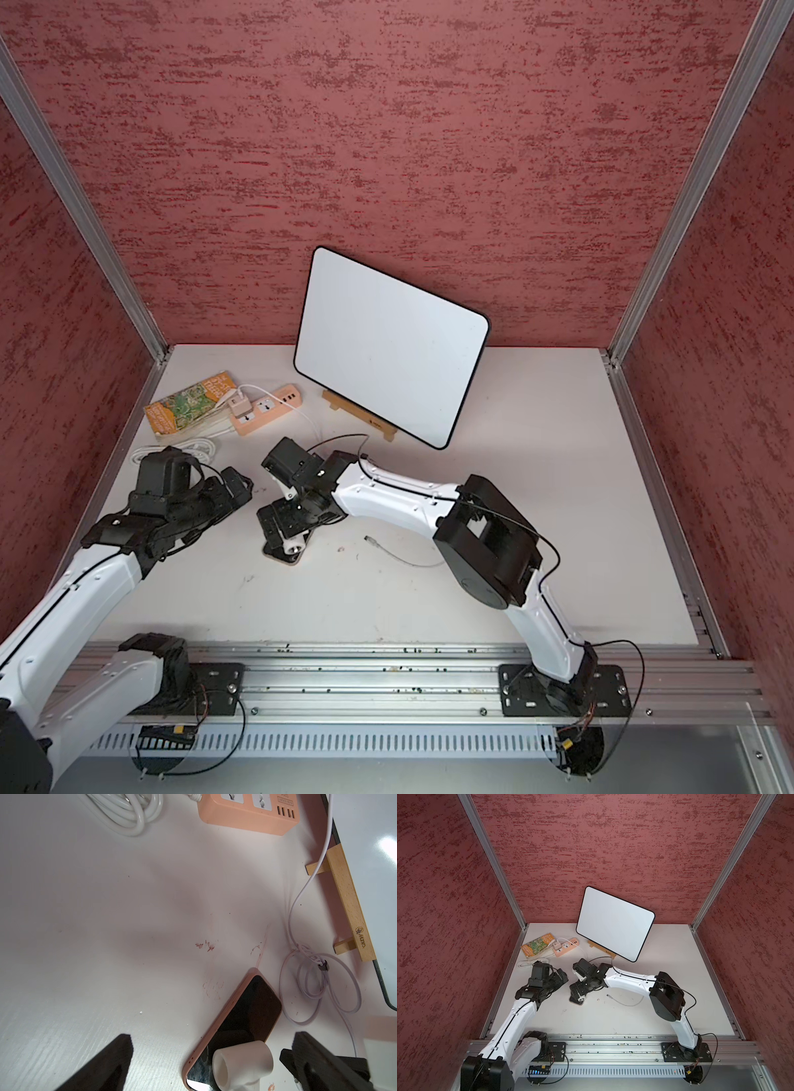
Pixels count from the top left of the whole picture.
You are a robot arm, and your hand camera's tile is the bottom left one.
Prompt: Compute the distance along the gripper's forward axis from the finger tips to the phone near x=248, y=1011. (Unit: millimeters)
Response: around 100mm

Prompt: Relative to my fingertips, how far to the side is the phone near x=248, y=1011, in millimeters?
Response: right: 46mm

